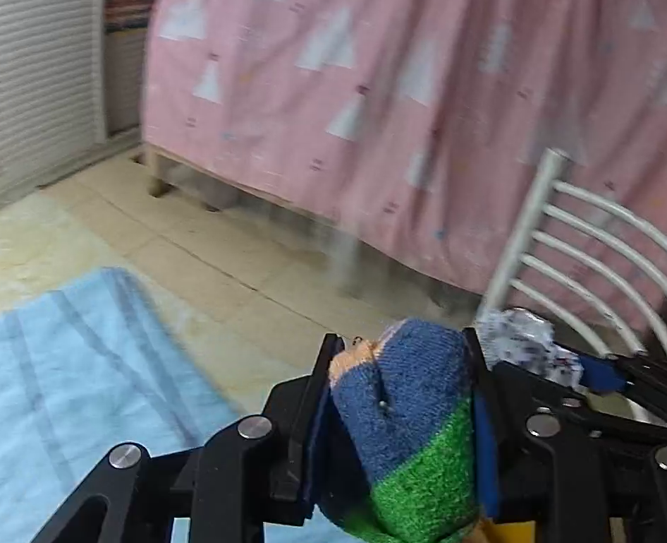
| measured distance the spot at pixel (637, 473) to the spot at pixel (482, 152) (centimetres) | 119.0 |
| further back: the spot at pixel (482, 152) or the spot at pixel (139, 457) | spot at pixel (482, 152) |
| larger camera distance the spot at pixel (493, 216) or the spot at pixel (245, 450) | spot at pixel (493, 216) |
| depth separation the spot at pixel (455, 133) to the spot at pixel (341, 210) (centimetres) | 20.4 |
| depth to the spot at pixel (637, 473) (centimetres) | 6.1 |
| distance from the spot at pixel (341, 210) to the spot at pixel (493, 216) (centimetres) | 45.9 |
